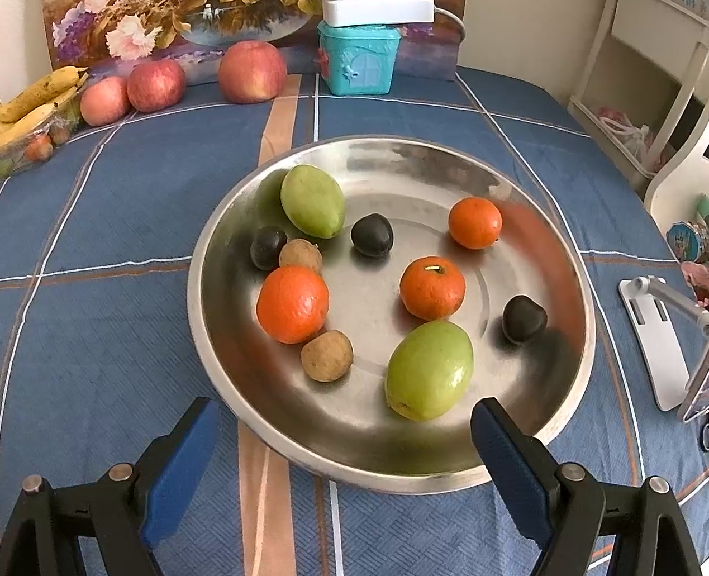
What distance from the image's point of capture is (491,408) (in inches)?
3.72

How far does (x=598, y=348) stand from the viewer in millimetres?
184

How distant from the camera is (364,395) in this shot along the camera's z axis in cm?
16.4

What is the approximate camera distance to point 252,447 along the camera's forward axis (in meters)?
0.145

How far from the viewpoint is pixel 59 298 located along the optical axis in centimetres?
17.9

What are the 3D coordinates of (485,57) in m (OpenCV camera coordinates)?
(0.207, -0.366, 0.424)

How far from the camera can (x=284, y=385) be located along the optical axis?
16.0 cm

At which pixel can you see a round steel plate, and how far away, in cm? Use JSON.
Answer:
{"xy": [558, 237], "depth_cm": 19.6}

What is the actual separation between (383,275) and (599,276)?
6.80 inches

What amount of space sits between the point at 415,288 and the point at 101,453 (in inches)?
7.55

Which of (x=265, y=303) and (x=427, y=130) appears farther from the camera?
(x=427, y=130)

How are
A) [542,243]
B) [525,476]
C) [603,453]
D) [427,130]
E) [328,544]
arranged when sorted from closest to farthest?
1. [525,476]
2. [328,544]
3. [603,453]
4. [542,243]
5. [427,130]

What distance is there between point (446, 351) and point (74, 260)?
265 millimetres

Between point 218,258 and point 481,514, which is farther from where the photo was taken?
point 218,258

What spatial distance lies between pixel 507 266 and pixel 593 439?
126mm

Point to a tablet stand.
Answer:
[681, 327]

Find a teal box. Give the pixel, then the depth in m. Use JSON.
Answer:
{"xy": [358, 58], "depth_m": 0.300}

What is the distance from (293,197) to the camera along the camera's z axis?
19.8 centimetres

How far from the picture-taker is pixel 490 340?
0.609 ft

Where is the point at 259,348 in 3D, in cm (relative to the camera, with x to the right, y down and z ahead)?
(-4.8, 3.1, 16.8)
